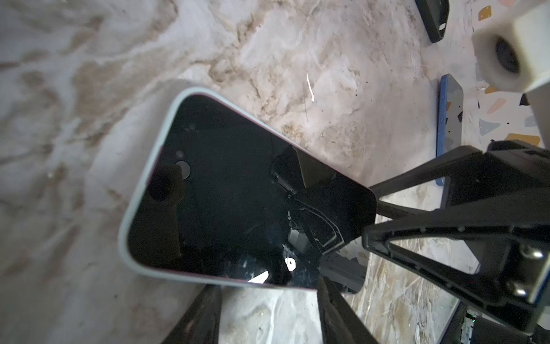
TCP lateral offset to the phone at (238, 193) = Left by 1.6 centimetres
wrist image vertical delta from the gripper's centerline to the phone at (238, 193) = Up by 3.7 centimetres
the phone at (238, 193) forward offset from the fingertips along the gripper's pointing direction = 2.6 centimetres
